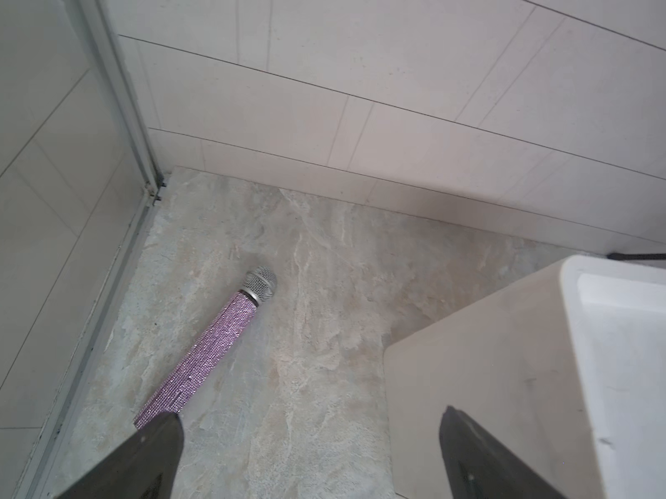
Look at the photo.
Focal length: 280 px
The point at [545, 218] is farther from the camera than the point at [343, 156] by 13.4 cm.
The scene depth at the point at [450, 72] is 38.6 cm.
Comparing the point at [117, 403] with the point at [276, 267], the object at greater depth is the point at [276, 267].
The point at [508, 445] is at a depth of 20.9 cm.
